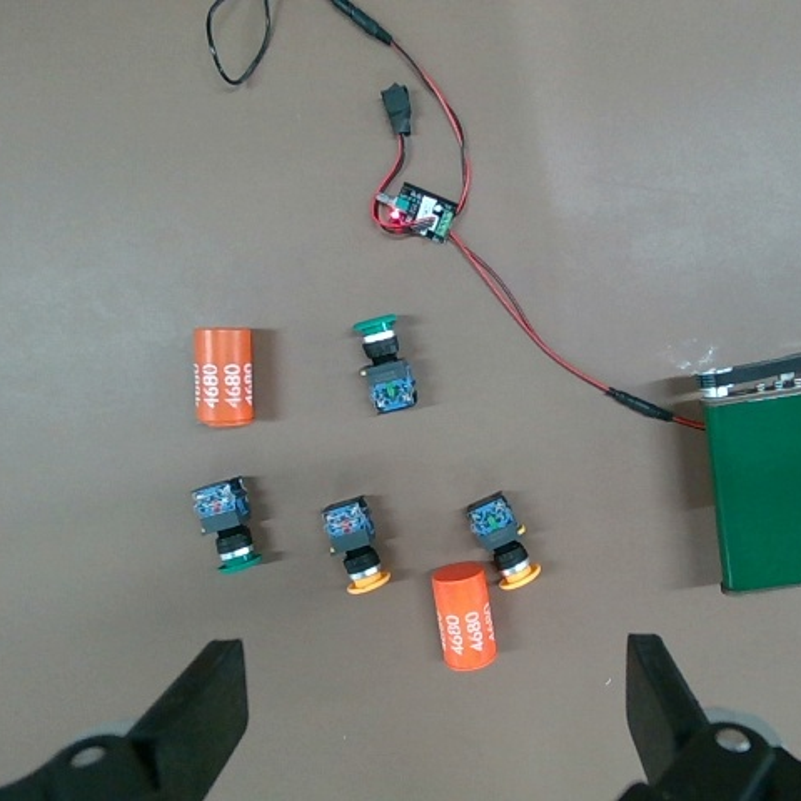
Input: I need the approach-axis distance from the fingertips to the buttons at (379, 364). Report lengths in mm.
Output: about 386 millimeters
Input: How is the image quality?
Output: The photo is evenly lit but slightly soft and grainy.
Input: Horizontal and vertical move so the jaws point at the buttons at (379, 364) in mm?
Output: 75 millimeters left, 65 millimeters up
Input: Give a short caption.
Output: Push buttons, orange cylinders and wired electronics
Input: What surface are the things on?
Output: A plain grey-brown surface
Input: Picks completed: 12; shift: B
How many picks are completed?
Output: 12 picks
